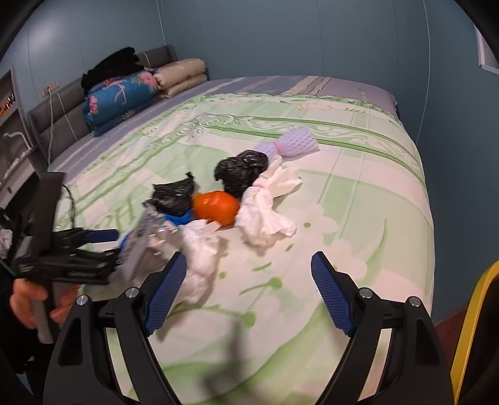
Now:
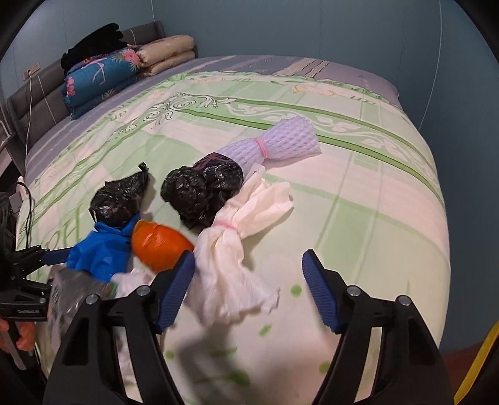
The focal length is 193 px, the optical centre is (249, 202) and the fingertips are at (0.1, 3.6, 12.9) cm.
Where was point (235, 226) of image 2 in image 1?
[266, 187]
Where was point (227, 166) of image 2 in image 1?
[258, 154]
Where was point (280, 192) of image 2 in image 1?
[293, 172]
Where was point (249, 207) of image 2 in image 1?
[274, 178]
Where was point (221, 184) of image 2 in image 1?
[256, 163]
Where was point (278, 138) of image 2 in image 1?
[288, 141]
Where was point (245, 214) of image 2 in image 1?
[271, 182]
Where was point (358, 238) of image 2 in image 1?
[345, 196]
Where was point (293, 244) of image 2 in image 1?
[303, 202]
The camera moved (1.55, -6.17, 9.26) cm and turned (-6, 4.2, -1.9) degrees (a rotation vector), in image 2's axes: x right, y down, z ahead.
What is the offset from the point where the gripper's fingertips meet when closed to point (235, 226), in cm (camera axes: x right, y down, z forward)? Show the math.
Same point in image 1: (266, 187)
Lens distortion: small
Corrected for the turn = (266, 187) rotated by (6, -4.2, 1.9) degrees = (253, 167)
Parallax in y = 167 − 226 = -59 px
Pixels from centre = 167 − 202 = -35 px
Depth = (focal length × move down − pixels from centre × move ahead) ÷ parallax = (193 × (-6.17) − (-35) × 9.26) ÷ (-59) = (-1190.81 − (-324.1)) ÷ (-59) = -866.71 ÷ (-59) = 14.7 cm
Right of the camera = (x − centre x) × depth ÷ focal length = (235 − 249) × 14.7 ÷ 193 = -1.1 cm
Down from the camera = (y − centre y) × depth ÷ focal length = (226 − 202) × 14.7 ÷ 193 = 1.8 cm
Offset = (right, down, depth) − fingertips = (-1.1, 1.8, 14.7) − (0.1, 3.6, 12.9) = (-1.2, -1.8, 1.8) cm
If I closed now, would that point be between the fingertips? no
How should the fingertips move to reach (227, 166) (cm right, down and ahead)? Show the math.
Same point in image 1: (258, 154)
Lens distortion: small
Corrected for the turn = (258, 154) rotated by (6, -4.2, 1.9) degrees = (246, 132)
Parallax in y = 132 − 166 = -34 px
Pixels from centre = 132 − 202 = -70 px
Depth = (focal length × move down − pixels from centre × move ahead) ÷ parallax = (193 × (-6.17) − (-70) × 9.26) ÷ (-34) = (-1190.81 − (-648.2)) ÷ (-34) = -542.61 ÷ (-34) = 16.0 cm
Right of the camera = (x − centre x) × depth ÷ focal length = (227 − 249) × 16.0 ÷ 193 = -1.8 cm
Down from the camera = (y − centre y) × depth ÷ focal length = (166 − 202) × 16.0 ÷ 193 = -3.0 cm
Offset = (right, down, depth) − fingertips = (-1.8, -3.0, 16.0) − (0.1, 3.6, 12.9) = (-1.9, -6.6, 3.1) cm
If I closed now, would that point be between the fingertips? no
